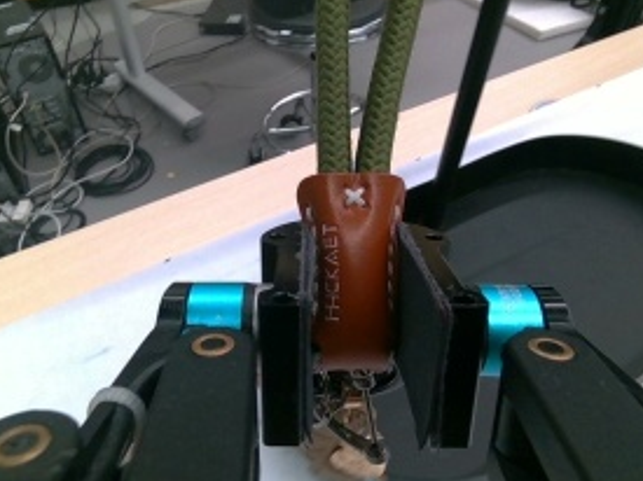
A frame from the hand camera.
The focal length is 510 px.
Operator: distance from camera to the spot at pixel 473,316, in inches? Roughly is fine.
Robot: Estimated at 3 in.
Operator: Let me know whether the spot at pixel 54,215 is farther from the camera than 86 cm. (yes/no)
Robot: Yes.
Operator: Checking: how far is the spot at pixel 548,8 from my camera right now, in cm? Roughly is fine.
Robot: 207 cm from the camera.
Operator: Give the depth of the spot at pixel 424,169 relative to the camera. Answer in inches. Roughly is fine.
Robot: Its depth is about 15 in.
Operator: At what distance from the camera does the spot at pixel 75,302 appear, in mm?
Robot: It's roughly 298 mm from the lens.
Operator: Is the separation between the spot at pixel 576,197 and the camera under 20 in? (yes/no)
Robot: Yes.
